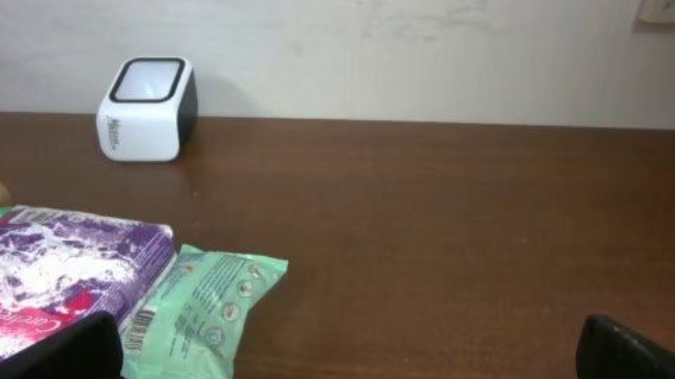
The spot at (46, 230) has a depth from the camera of 309 millimetres.
The 3D distance between the spot at (443, 203) and the spot at (580, 242) comes to 126 millimetres.
From where the picture was taken, the spot at (127, 319) is about 266 millimetres away.
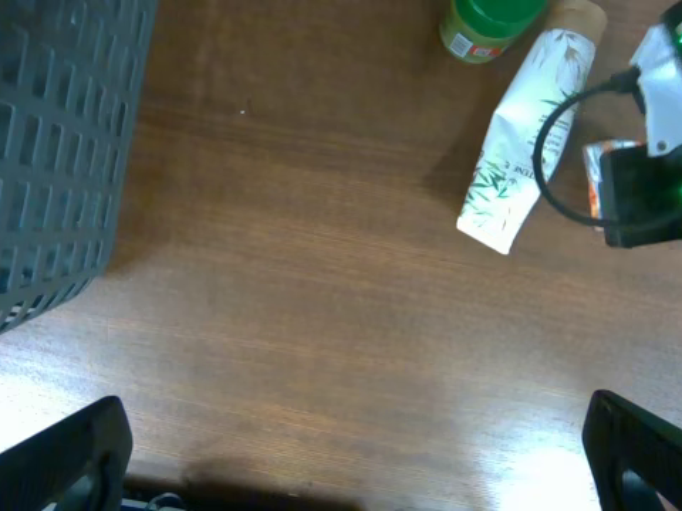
The spot at (286, 403) has a depth from the camera of 427 millimetres.
The 3D distance between the spot at (632, 242) and the spot at (115, 402) comes to 315 millimetres.
From where the picture was taken, the spot at (262, 124) is about 415 millimetres away.
